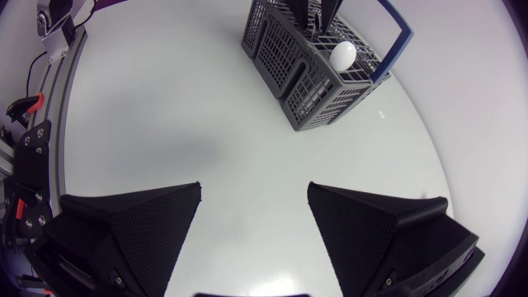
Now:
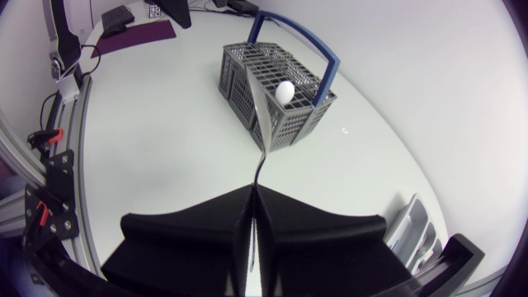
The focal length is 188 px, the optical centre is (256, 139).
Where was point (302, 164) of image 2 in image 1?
[339, 150]
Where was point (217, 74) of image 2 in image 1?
[240, 28]
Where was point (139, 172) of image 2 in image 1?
[129, 149]
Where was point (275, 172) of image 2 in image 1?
[309, 157]
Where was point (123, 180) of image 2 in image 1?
[109, 158]
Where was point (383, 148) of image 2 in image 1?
[414, 140]
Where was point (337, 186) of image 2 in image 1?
[373, 180]
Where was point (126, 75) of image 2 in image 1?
[128, 26]
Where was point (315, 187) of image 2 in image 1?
[351, 181]
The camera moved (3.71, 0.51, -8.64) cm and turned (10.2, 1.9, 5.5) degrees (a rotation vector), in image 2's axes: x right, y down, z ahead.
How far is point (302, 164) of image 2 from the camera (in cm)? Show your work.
In image 1: (339, 150)
Lens distortion: too large to triangulate
Depth by eye ≈ 37.3 cm
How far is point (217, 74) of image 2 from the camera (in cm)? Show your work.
In image 1: (240, 28)
Lens distortion: too large to triangulate
Depth by eye ≈ 48.7 cm
